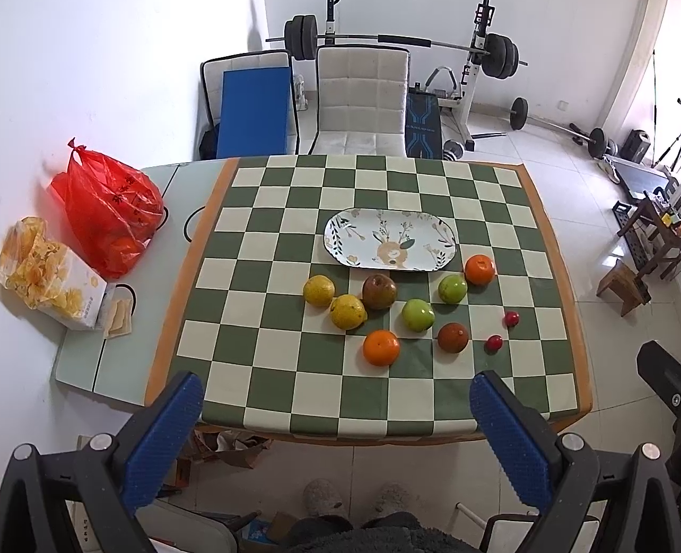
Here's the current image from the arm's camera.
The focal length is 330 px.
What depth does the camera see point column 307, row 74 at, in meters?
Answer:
2.102 meters
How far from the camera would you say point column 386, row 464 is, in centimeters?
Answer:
102.8 centimeters
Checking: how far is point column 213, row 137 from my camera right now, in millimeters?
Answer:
1256 millimeters
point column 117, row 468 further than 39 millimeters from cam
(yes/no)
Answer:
Yes
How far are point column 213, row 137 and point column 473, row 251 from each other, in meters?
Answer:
1.169 meters
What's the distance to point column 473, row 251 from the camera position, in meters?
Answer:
0.665 meters
